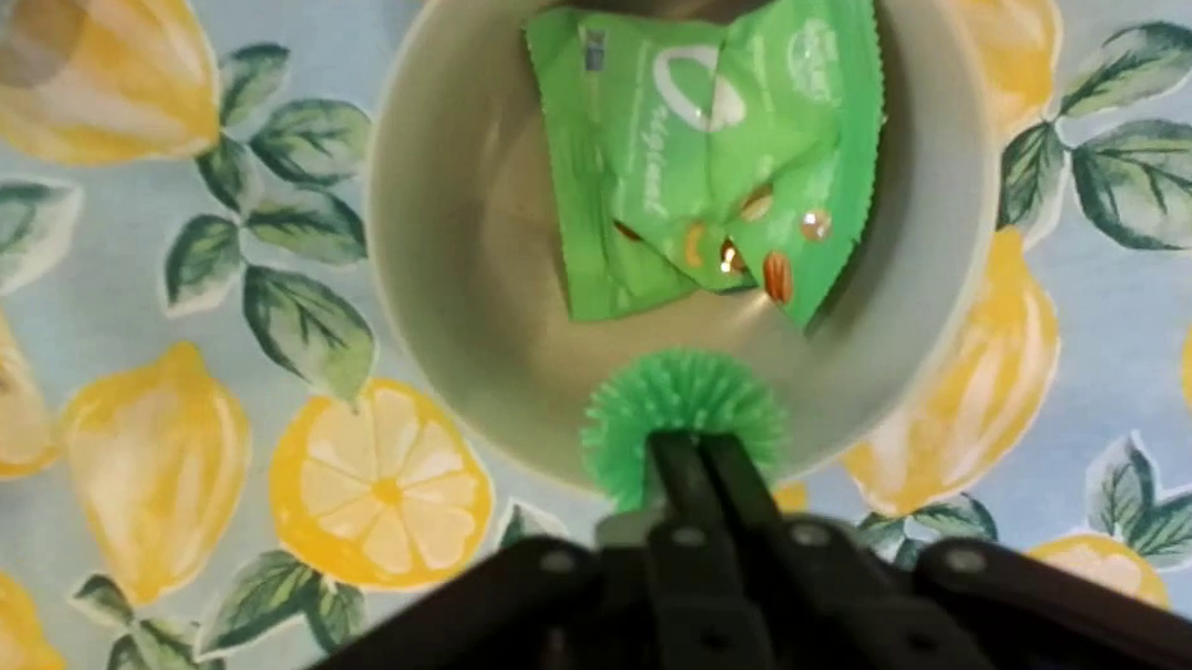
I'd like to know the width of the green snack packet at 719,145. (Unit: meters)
0.083 m.
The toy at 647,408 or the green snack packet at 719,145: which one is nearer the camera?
The toy.
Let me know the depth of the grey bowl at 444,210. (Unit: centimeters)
25.3 cm.
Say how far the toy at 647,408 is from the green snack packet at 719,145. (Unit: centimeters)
9.5 cm.
